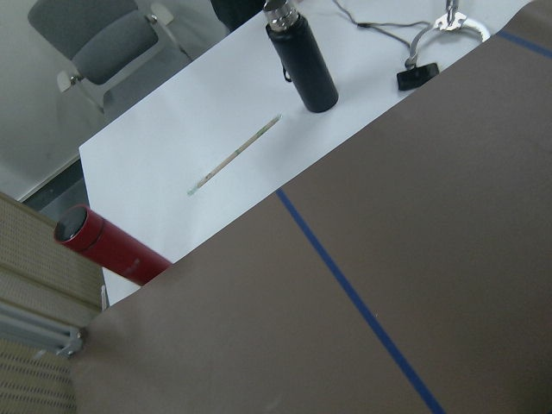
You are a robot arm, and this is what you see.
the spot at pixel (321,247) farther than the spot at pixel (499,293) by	0.114 m
